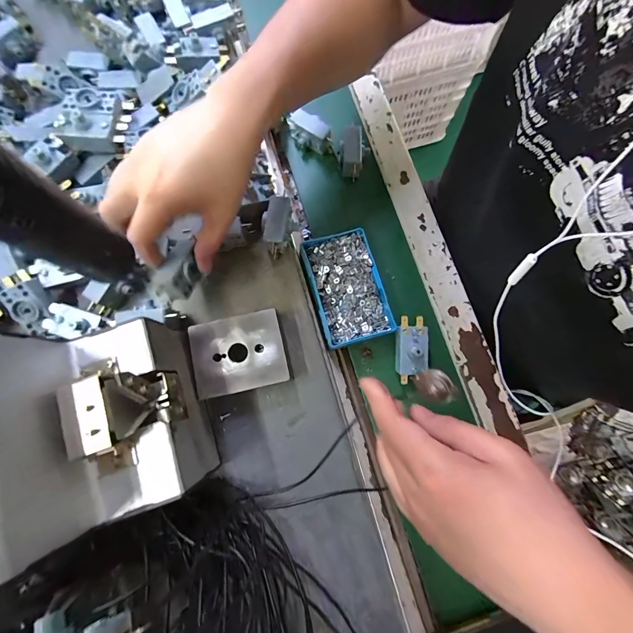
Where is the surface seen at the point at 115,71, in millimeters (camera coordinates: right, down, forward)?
(-208, -254, 332)

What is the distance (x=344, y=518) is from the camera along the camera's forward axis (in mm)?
274

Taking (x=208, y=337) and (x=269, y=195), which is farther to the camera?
(x=269, y=195)

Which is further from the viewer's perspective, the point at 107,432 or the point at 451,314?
the point at 451,314

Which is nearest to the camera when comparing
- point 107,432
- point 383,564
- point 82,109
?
point 107,432

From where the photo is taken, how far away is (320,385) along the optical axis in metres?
0.30

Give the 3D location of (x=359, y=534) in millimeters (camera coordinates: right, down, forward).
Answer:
(37, 187, 275)

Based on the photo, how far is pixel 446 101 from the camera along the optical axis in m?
1.00

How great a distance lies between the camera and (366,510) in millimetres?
279

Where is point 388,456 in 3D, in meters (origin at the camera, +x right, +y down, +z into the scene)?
(0.043, 0.084, 0.192)

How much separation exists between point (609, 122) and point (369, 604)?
378 mm

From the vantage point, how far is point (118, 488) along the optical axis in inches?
8.28

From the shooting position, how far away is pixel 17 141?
293 millimetres

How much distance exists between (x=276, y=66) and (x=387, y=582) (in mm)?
405

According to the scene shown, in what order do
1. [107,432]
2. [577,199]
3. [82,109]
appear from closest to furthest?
[107,432] < [577,199] < [82,109]

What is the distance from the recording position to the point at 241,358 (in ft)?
0.92

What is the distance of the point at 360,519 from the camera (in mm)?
276

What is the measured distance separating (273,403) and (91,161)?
0.987ft

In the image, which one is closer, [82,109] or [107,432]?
[107,432]

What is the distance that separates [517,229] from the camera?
0.32 meters

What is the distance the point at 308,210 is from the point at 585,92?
25.8cm

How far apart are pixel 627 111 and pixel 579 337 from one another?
16.2 centimetres

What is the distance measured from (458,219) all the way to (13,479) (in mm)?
398
